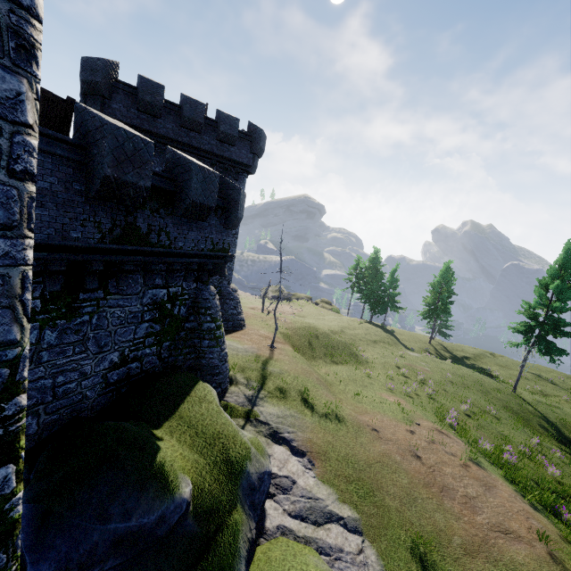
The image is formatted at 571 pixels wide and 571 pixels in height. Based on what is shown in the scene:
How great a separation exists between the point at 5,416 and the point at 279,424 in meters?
11.2

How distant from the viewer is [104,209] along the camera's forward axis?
26.0 ft

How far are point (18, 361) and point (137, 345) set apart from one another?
8.32 meters

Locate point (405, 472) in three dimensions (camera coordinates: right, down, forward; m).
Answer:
(4.84, 7.54, 11.52)

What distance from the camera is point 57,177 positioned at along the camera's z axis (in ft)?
22.2

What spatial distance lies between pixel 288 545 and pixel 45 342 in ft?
29.1

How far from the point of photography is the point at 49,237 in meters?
6.89

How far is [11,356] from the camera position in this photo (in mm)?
2775

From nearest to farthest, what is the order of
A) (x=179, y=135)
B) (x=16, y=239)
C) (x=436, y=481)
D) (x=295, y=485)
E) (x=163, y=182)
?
(x=16, y=239) → (x=163, y=182) → (x=295, y=485) → (x=436, y=481) → (x=179, y=135)

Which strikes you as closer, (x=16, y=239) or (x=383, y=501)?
(x=16, y=239)

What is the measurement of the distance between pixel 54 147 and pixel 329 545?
13.0 m

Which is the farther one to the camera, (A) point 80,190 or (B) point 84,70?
(B) point 84,70

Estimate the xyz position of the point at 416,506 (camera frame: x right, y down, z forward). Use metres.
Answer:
(4.66, 7.87, 10.18)

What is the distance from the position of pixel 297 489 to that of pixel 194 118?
21.0 metres

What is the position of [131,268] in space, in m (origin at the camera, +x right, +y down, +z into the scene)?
(-4.97, -0.56, 9.22)

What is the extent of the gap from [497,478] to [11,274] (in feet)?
55.8

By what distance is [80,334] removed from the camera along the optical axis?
8562 mm

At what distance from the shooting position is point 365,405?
16.9 metres

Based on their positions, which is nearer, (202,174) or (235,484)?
(235,484)

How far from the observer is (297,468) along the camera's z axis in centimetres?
1073

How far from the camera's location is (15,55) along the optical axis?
2369 millimetres

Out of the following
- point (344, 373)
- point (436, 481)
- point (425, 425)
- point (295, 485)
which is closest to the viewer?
point (295, 485)

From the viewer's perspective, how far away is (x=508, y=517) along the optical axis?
9828mm
